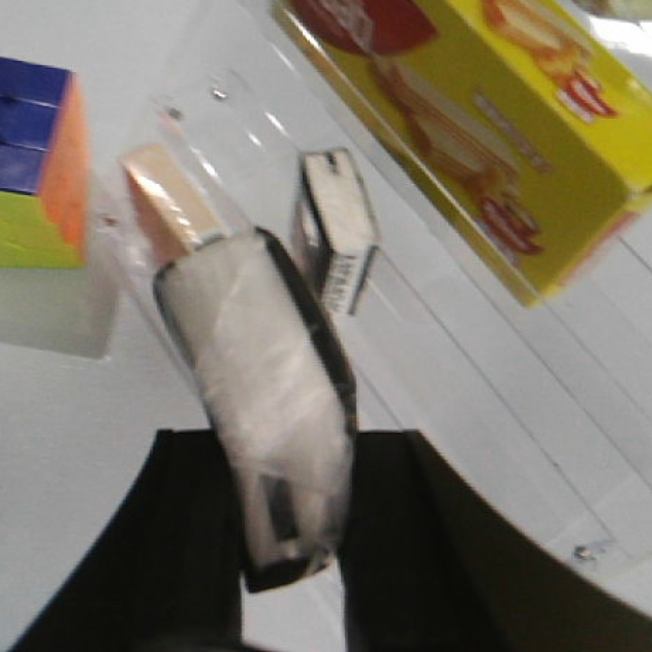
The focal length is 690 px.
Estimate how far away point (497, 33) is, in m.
0.25
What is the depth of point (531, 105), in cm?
24.7
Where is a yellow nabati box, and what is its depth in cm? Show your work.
Location: (470, 72)
Endpoints: (393, 154), (559, 5)
Apparent size = sqrt((559 - 393)**2 + (154 - 5)**2) = 223 px
True size ~ 9.2 cm
Depth = focal length * true size / apparent size = 690 * 9.2 / 223 = 28.5 cm
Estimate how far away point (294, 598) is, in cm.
37.8
